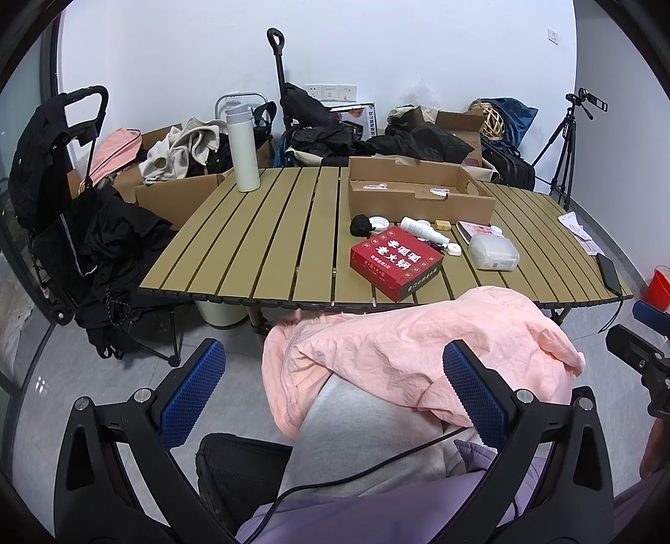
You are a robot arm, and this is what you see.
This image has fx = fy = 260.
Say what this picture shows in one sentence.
It shows a wide-angle view of a cluttered slatted table in a room full of boxes and bags, with a gripper's blue-padded jaws in the foreground.
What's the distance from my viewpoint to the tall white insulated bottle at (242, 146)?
about 53.8cm
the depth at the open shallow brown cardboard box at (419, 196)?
about 46.5cm
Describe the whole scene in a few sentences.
A tan slatted table stands in a white-walled room, holding a tall white bottle, an open cardboard box, a red box with white writing, a clear plastic container and other small items. Behind it are cardboard boxes, clothes and bags piled against the wall, with a black tripod to the right and black folded gear to the left. In the foreground, a pink cloth lies over a seated person's lap, and two black gripper jaws with blue pads reach in from the bottom.
